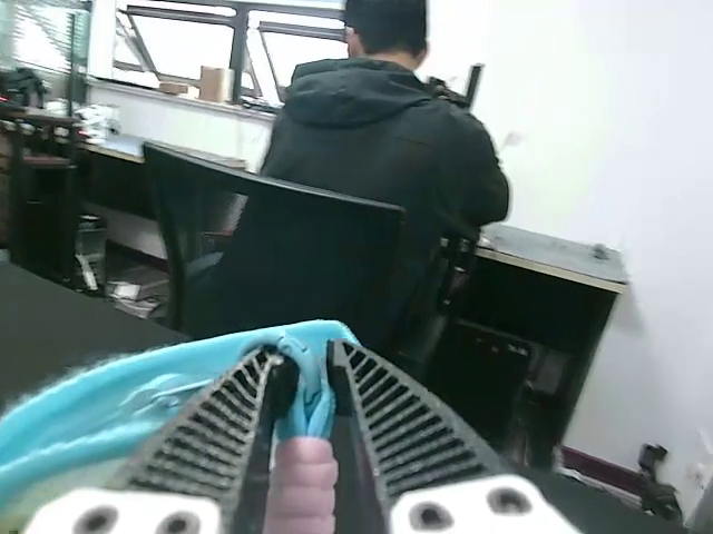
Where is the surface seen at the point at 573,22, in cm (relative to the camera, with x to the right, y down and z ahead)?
(66.5, -71.8, 151.7)

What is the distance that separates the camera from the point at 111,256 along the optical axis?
100.09 inches

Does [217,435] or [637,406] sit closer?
[217,435]

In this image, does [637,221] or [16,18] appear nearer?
[637,221]

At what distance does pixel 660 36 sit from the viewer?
139.0 cm

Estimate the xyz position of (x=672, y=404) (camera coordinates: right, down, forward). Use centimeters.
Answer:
(93.6, 41.3, 147.4)

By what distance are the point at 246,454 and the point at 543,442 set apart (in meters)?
1.60

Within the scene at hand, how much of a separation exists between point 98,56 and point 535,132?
2331mm

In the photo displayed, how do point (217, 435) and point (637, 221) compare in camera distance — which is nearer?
point (217, 435)

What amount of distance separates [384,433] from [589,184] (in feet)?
5.42

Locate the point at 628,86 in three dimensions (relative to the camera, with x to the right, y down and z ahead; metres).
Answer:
(0.799, -0.507, 1.457)

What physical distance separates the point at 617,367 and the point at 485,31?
1151 mm

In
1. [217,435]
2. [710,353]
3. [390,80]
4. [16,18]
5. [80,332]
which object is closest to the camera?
[217,435]

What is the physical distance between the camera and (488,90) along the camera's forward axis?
1.69m

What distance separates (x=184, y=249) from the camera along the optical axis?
0.87 meters

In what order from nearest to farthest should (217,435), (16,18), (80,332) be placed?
1. (217,435)
2. (80,332)
3. (16,18)

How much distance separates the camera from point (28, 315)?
56.3cm

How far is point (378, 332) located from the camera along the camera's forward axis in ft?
2.69

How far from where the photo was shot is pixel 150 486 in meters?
0.08

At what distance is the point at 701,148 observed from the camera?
1.36m

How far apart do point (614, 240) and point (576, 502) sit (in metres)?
1.32

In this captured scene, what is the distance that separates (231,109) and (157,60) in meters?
0.57

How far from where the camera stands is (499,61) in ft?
5.43
